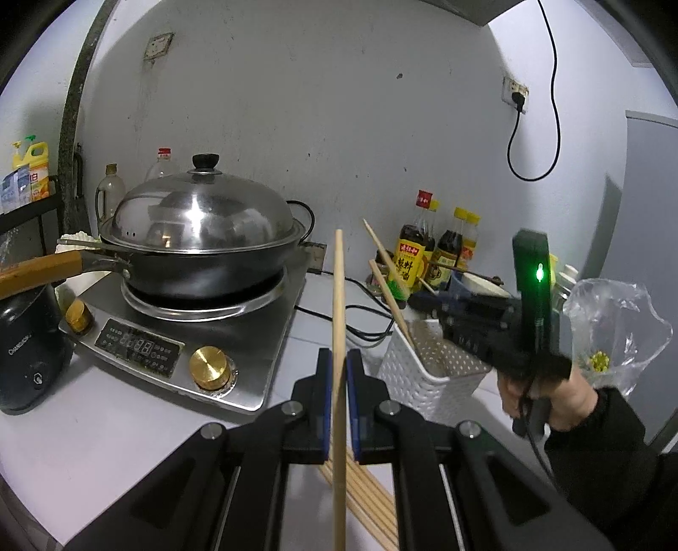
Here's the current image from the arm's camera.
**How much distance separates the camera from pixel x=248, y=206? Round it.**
30 cm

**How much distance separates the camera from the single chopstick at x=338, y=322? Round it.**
15 cm

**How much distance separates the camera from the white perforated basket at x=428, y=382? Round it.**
23 cm

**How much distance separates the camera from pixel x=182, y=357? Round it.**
23 cm

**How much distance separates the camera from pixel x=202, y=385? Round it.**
21 cm

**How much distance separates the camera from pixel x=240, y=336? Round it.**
28 cm

